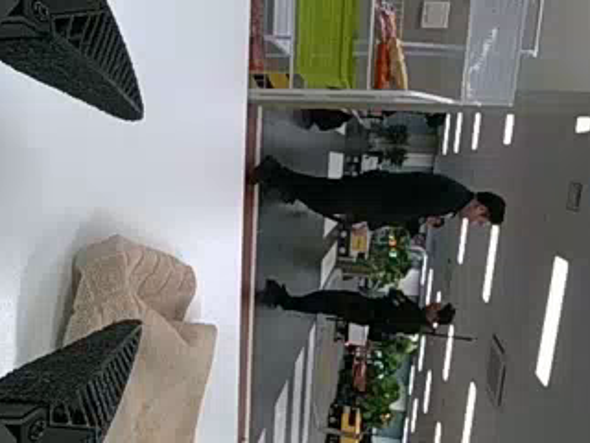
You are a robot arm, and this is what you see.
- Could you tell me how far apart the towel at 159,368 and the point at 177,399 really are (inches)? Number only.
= 2.1
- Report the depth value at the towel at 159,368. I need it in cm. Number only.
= 36.8
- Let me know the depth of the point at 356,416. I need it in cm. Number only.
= 696.0
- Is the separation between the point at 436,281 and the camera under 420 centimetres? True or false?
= false
